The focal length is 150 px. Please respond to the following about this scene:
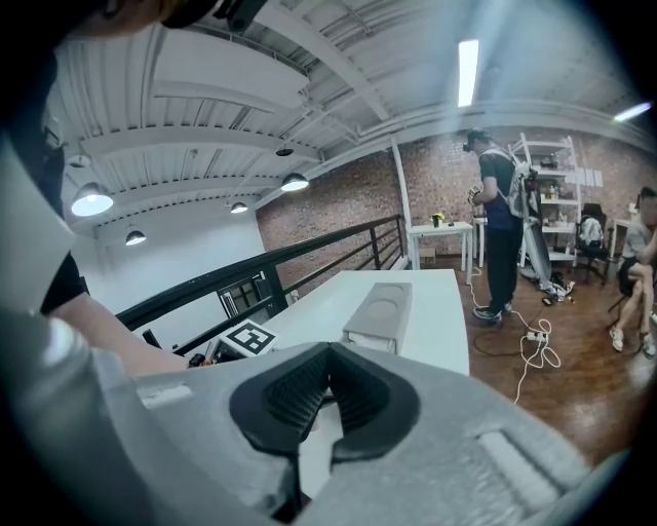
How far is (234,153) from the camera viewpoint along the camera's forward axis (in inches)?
91.99

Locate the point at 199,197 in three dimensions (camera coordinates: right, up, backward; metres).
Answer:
(-3.933, 2.032, -3.623)

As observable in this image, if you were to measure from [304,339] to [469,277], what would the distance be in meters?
2.10

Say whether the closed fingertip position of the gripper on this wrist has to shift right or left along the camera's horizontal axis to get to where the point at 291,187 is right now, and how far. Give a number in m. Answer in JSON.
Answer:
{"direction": "left", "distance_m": 0.705}

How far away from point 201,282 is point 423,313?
733mm

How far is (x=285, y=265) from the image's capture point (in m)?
5.04

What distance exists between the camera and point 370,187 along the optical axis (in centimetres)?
296.7

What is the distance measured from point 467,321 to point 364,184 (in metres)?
2.96

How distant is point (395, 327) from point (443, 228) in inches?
73.06

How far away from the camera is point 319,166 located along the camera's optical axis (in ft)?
10.75

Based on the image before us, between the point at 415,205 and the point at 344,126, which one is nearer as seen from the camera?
the point at 344,126

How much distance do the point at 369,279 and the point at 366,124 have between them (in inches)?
129.06

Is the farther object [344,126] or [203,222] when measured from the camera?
[203,222]

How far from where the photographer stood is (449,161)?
1983 millimetres

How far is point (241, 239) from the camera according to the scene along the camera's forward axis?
4954 mm

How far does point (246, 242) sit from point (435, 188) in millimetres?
5632

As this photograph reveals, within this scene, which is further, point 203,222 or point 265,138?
point 203,222

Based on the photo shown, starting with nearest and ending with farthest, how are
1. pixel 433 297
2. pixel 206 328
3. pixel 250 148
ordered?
1. pixel 433 297
2. pixel 250 148
3. pixel 206 328

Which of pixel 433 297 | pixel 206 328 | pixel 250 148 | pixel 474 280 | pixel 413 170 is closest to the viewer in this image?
pixel 433 297

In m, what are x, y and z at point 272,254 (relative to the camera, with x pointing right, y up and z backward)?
(-0.287, 0.055, -0.736)

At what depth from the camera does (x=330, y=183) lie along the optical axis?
3454mm

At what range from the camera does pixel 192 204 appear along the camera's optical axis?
3615mm

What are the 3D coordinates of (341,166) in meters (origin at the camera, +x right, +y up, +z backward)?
(0.234, 2.222, -3.156)

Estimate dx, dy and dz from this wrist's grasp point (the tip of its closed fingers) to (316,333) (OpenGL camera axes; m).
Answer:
(-0.034, -0.143, -0.321)

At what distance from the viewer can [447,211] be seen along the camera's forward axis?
2.29 meters

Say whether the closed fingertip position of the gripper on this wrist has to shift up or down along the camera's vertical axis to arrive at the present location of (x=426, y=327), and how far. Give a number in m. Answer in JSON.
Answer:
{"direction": "down", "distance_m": 0.098}

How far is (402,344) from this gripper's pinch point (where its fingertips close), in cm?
28.4
